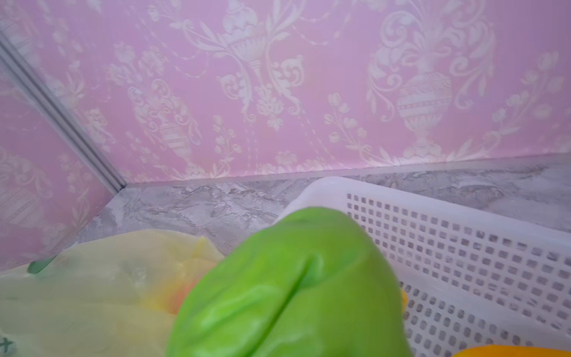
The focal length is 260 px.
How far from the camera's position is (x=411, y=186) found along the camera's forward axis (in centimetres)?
44.3

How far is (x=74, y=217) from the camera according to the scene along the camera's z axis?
0.73 m

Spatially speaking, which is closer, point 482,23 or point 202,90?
point 482,23

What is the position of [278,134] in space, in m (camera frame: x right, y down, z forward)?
(-0.014, -0.088, 0.553)

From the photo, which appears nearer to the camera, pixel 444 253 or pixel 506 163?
pixel 444 253

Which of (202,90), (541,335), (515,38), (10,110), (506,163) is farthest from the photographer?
(10,110)

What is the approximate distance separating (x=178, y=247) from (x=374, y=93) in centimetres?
38.7

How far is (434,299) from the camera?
30.3 centimetres

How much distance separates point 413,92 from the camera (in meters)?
0.42

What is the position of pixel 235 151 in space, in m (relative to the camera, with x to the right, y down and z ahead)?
(-0.119, -0.061, 0.617)

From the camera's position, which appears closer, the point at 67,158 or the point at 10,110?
the point at 10,110

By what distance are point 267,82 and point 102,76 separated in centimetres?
40.3

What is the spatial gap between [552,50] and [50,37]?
0.91 meters

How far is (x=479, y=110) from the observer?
41.5cm

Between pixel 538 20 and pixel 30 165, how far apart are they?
1.03m

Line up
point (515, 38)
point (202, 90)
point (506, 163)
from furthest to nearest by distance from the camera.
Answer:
point (202, 90) → point (506, 163) → point (515, 38)

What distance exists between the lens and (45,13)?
21.26 inches

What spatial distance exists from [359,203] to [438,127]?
0.23 metres

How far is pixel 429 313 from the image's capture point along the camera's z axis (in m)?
0.29

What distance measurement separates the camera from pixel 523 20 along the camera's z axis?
336 millimetres

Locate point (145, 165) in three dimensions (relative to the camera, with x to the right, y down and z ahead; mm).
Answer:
(-412, -35, 757)

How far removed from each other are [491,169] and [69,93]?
0.94m

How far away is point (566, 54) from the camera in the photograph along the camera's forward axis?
13.57 inches
